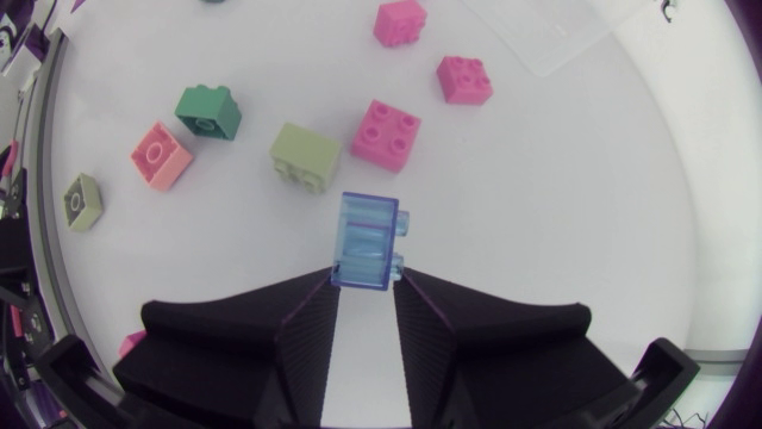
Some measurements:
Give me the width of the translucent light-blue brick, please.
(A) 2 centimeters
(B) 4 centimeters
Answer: (A) 2 centimeters
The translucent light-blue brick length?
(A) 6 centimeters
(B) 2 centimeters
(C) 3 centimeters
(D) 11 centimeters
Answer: (C) 3 centimeters
